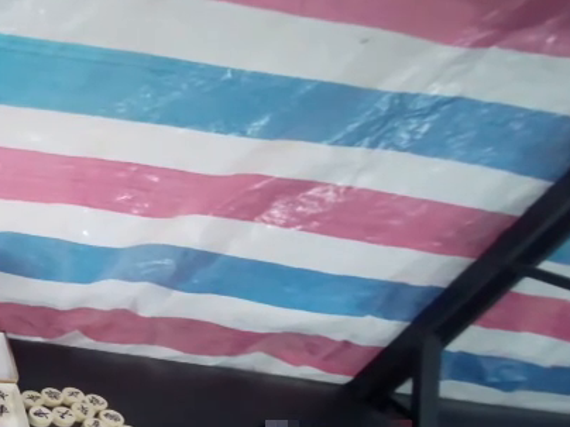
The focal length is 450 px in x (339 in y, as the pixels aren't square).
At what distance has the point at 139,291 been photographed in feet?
1.94

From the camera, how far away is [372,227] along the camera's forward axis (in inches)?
26.83

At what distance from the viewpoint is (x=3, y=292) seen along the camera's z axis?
0.50 metres

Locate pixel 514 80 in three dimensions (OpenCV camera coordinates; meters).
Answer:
(0.181, -0.162, 0.675)

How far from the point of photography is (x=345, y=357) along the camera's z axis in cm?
82.7

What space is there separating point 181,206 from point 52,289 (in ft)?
0.67

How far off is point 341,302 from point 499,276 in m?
0.19

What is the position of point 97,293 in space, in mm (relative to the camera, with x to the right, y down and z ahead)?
(-195, 127, 565)

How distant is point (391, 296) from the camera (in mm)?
766

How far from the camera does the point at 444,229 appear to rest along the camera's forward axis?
729 millimetres

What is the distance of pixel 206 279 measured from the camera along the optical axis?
61.6 cm

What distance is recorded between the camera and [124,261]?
0.56 m

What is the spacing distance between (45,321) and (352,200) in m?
0.40

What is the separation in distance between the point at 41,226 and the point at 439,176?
42.9 centimetres

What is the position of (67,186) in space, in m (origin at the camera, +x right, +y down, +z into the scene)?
(-0.196, -0.049, 0.474)

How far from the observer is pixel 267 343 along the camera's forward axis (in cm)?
76.6
